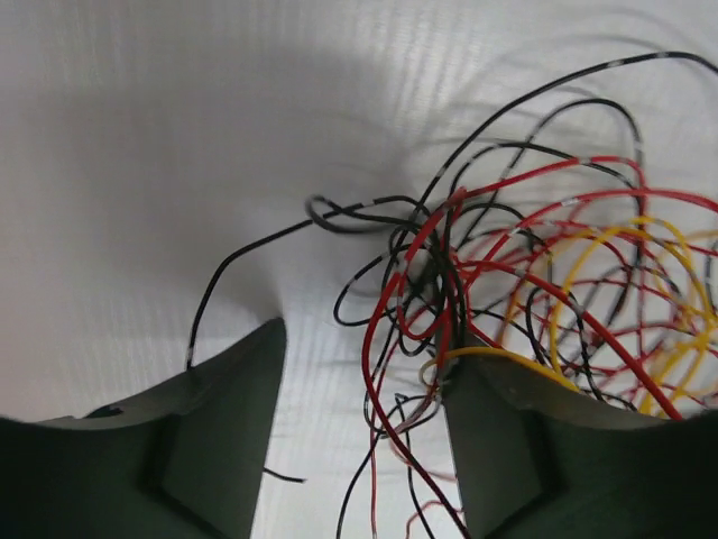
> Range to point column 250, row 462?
It's about 110 mm away.
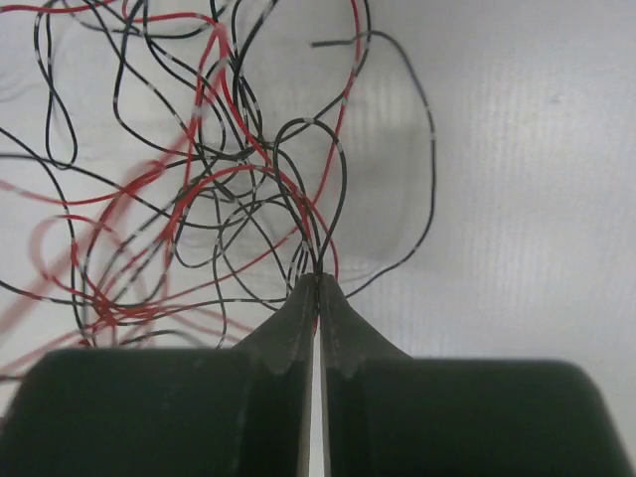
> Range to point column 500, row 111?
It's about 147 mm away.
